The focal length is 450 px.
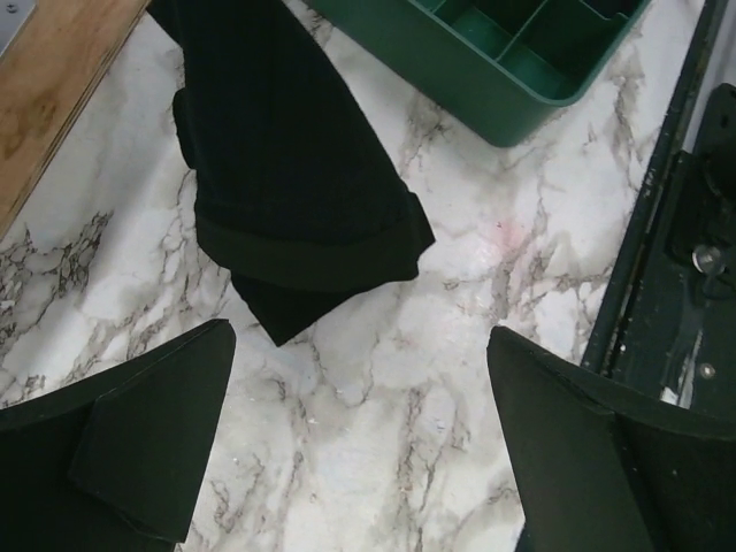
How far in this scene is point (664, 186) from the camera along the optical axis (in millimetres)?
412

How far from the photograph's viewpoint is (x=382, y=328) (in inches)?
13.55

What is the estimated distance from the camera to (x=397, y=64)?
1.251ft

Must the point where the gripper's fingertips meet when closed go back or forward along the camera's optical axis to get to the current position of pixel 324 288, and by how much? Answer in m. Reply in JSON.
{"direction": "forward", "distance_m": 0.090}

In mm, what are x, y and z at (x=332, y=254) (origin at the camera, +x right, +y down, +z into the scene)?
(-19, -13, 219)

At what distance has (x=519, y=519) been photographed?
1.084ft

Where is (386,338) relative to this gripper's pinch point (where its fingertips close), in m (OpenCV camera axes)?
(0.018, 0.025, 0.194)

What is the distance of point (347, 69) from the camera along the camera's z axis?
0.387 m

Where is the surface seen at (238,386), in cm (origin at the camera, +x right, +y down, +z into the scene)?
(-9.4, 7.5, 31.9)

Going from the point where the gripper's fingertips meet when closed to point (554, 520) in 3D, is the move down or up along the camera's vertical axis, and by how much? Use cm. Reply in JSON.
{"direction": "down", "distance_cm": 3.1}

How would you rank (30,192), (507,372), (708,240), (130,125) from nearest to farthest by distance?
(507,372) → (30,192) → (130,125) → (708,240)

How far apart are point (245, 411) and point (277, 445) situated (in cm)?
3.3

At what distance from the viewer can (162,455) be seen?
100mm

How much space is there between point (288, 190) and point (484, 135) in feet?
0.849

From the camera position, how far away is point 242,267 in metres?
0.224

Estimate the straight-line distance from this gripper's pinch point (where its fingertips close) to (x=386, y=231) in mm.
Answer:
87

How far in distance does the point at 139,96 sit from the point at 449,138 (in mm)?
253

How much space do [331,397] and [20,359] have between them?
0.213 metres

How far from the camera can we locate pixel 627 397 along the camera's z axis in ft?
0.280

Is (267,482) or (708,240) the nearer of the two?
(267,482)

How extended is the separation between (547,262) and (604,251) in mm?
56

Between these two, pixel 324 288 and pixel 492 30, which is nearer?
pixel 324 288

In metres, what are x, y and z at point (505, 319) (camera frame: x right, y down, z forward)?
(0.108, 0.030, 0.361)

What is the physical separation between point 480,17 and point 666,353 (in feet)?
1.124

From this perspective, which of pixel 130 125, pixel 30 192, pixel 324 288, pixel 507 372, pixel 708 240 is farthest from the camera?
pixel 708 240

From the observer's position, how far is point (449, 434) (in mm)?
335

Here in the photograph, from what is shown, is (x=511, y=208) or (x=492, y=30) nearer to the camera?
(x=511, y=208)
